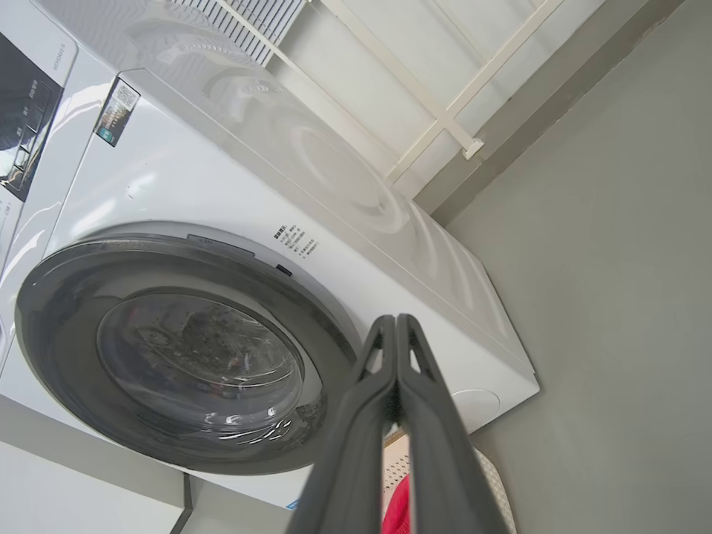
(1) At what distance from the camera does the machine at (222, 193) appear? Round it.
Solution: 41 centimeters
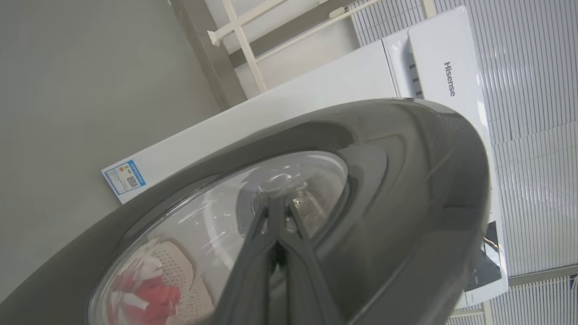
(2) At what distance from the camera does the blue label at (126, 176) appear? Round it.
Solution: 58 centimeters
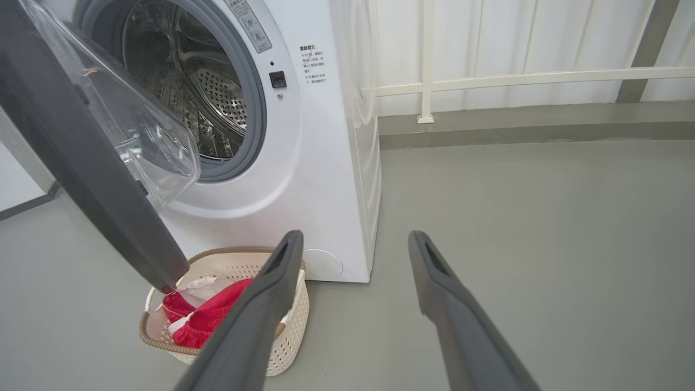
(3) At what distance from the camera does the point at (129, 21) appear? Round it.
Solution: 44 centimeters
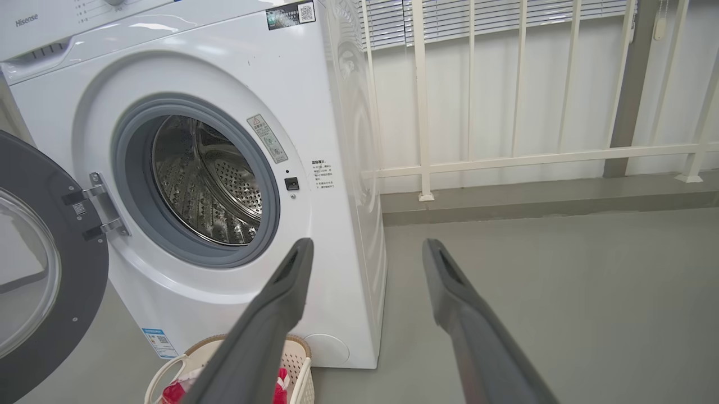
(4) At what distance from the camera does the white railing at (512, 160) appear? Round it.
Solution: 125 centimeters
